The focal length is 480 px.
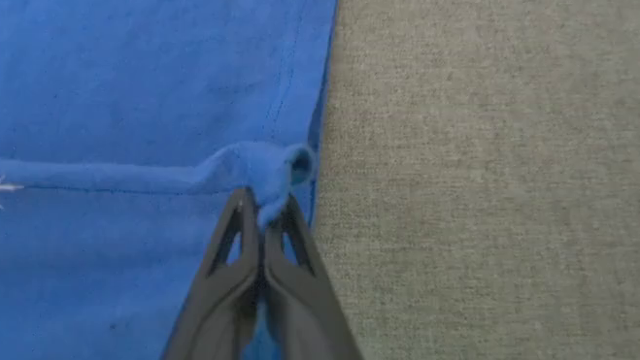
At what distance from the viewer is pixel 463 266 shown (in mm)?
157

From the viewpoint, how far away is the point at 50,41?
0.624 feet

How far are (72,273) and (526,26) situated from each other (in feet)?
0.633

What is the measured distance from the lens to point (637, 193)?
6.75 inches

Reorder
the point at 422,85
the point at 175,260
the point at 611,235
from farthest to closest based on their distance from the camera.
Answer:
1. the point at 422,85
2. the point at 611,235
3. the point at 175,260

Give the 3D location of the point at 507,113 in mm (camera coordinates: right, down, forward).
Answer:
(67, -25, 182)

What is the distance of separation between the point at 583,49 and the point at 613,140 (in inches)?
1.62

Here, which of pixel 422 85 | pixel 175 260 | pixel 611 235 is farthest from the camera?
pixel 422 85

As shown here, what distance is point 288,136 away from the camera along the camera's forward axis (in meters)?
0.166

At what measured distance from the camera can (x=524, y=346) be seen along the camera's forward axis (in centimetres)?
14.8

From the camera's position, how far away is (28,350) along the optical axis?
5.16 inches

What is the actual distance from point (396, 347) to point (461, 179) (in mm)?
61

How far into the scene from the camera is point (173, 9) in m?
0.199

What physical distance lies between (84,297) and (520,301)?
0.434ft

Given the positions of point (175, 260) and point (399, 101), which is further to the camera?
point (399, 101)

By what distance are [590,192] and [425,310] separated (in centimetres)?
7.1

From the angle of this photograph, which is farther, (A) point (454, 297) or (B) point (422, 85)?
(B) point (422, 85)

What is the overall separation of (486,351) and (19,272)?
144mm

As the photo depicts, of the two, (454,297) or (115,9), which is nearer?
(454,297)

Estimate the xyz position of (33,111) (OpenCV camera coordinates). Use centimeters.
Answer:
(-11.1, -2.7, 17.4)

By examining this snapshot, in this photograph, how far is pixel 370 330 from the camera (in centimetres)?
14.8

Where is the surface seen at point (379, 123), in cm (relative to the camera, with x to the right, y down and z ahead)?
(2.1, -2.1, 17.8)

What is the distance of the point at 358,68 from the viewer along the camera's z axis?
7.41 inches
